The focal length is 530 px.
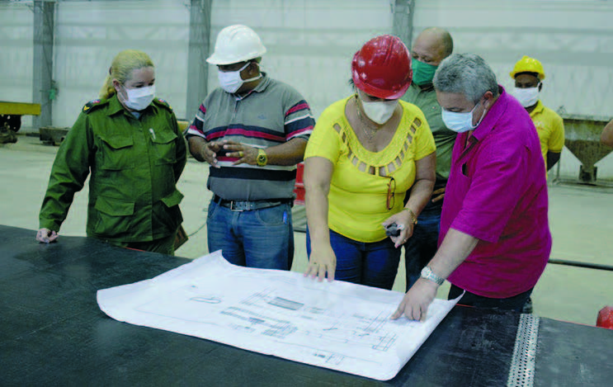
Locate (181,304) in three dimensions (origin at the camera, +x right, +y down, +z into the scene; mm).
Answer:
(-290, 258, 1236)

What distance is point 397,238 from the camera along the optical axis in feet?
4.84

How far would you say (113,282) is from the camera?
54.4 inches

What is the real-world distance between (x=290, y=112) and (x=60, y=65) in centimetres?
1120

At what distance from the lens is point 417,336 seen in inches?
43.0

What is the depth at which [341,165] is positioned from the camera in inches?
60.5

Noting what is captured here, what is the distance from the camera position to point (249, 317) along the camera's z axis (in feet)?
3.84

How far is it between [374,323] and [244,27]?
1287mm

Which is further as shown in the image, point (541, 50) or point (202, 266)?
point (541, 50)

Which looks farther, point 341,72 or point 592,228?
point 341,72

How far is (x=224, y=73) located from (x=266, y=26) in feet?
26.5

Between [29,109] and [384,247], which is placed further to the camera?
[29,109]

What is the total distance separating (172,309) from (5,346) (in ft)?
1.09

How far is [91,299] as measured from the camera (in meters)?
1.26

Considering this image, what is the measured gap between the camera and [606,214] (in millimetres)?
5832

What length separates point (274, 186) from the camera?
2.00 m

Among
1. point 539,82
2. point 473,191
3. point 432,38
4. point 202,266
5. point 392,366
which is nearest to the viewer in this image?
point 392,366

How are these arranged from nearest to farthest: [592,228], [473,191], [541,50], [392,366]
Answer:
[392,366]
[473,191]
[592,228]
[541,50]

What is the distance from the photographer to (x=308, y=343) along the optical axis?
1.06m

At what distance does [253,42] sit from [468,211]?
3.70 feet

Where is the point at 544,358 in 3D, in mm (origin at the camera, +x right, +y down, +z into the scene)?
(472, 328, 1055)

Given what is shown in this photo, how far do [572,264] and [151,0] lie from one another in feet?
31.8

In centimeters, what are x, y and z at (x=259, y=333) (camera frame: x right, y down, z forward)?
(-10, 29, 109)
